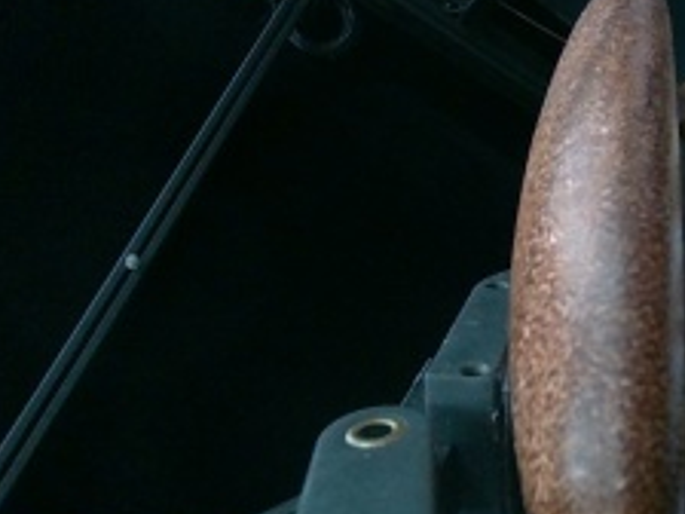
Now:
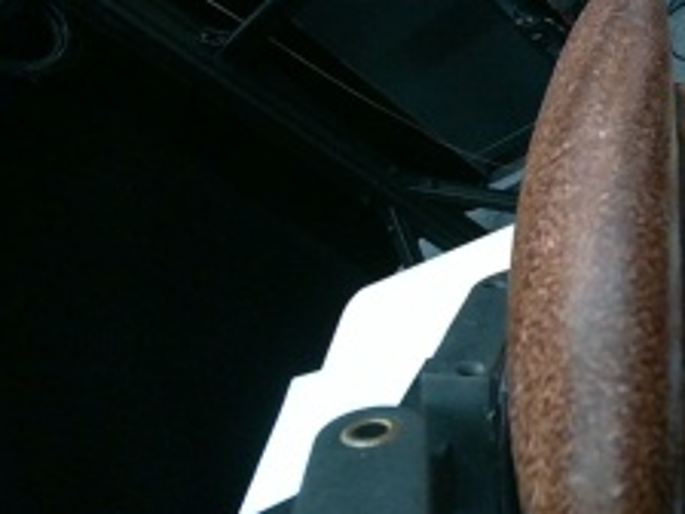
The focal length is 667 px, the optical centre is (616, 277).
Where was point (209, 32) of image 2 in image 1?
[452, 1]
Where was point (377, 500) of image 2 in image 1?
on the gripper
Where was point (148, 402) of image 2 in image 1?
[419, 316]
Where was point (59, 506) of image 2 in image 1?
[365, 392]
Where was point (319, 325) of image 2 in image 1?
hidden
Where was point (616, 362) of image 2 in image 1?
moved
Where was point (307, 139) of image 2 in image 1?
[531, 90]
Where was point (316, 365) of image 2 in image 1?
hidden
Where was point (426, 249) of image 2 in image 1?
hidden
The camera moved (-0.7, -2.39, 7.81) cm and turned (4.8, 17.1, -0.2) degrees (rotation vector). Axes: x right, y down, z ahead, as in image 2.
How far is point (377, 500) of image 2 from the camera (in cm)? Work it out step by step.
Same point in image 1: it moves with the camera, so can't triangulate
Estimated depth ≈ 6.2 cm
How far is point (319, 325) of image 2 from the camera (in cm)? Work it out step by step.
Same point in image 1: hidden, so can't triangulate
Estimated depth ≈ 151.6 cm
